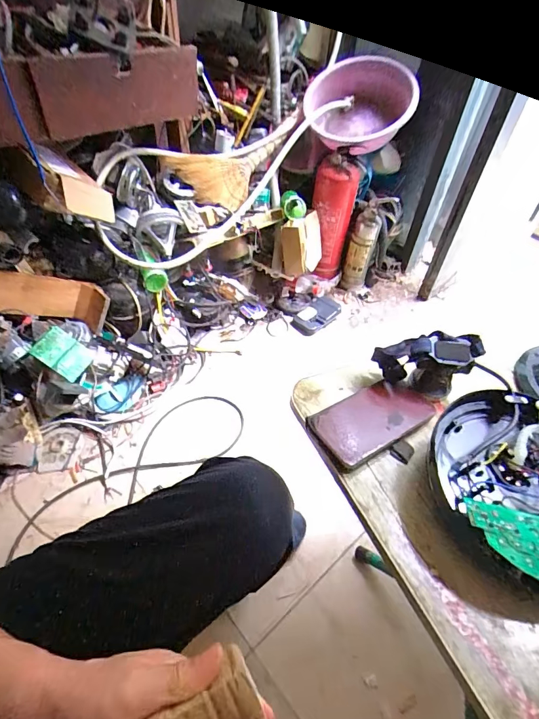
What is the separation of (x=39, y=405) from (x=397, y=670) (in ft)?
3.174

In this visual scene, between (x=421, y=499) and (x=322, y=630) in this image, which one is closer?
(x=421, y=499)

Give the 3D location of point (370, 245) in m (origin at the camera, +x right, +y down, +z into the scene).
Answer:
(0.366, -0.416, 1.395)

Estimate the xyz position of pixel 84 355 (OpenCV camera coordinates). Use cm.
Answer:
(-48.4, -1.1, 100.2)

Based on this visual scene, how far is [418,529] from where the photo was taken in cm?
40.5

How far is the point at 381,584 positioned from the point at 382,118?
131.7 cm

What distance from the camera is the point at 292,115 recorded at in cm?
125.8

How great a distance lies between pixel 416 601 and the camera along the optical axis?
35.8 centimetres

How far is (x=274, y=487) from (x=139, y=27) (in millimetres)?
1061

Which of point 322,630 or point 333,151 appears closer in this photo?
point 322,630

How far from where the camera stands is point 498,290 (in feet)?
5.528

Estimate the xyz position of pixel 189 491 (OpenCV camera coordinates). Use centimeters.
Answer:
(-8.1, 13.2, 38.6)

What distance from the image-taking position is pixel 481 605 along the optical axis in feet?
1.167

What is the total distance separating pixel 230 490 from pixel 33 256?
0.933 metres

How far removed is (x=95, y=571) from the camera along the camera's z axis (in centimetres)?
36.7

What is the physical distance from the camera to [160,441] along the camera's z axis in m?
0.994

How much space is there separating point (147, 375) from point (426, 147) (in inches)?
46.97

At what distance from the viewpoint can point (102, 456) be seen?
94.7 cm

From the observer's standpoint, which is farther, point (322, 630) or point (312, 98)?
point (312, 98)

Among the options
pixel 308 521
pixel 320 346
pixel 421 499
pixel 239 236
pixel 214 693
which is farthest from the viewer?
pixel 320 346

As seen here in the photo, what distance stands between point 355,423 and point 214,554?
220mm

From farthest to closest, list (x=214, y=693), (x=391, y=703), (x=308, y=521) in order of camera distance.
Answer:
(x=308, y=521) > (x=391, y=703) > (x=214, y=693)

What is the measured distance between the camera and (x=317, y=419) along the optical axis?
1.528 feet
